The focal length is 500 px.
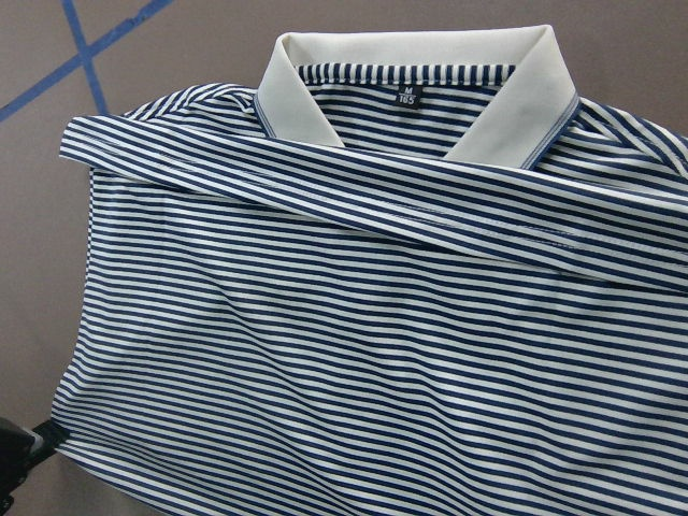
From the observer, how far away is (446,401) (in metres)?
0.291

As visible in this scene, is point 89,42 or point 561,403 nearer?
point 561,403

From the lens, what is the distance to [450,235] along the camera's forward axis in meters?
0.279

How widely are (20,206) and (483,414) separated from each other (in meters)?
0.402

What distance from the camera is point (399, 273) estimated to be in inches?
11.72

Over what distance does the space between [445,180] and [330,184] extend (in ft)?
0.227

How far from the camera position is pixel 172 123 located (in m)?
0.346

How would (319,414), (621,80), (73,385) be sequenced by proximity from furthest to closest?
(73,385) → (319,414) → (621,80)

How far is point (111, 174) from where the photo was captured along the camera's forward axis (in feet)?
1.204

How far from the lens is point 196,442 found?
1.225ft

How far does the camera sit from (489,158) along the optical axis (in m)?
0.274

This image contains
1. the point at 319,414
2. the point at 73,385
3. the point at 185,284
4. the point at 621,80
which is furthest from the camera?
the point at 73,385

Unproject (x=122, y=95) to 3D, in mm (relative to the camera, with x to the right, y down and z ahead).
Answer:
(-168, -122, 375)

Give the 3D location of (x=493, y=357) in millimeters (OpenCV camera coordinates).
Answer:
(85, 58, 284)

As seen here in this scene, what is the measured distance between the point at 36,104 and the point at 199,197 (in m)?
0.188

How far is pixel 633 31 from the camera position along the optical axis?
0.827 ft

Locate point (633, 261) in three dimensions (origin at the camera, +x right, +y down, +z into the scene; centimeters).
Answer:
(14.7, 0.3, 25.3)

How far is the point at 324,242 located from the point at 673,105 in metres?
0.200

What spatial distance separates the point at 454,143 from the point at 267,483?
0.866 ft

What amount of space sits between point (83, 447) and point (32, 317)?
117mm

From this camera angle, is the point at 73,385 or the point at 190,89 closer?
the point at 190,89

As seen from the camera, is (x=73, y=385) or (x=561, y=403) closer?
(x=561, y=403)

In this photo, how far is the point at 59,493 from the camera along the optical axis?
41.9cm
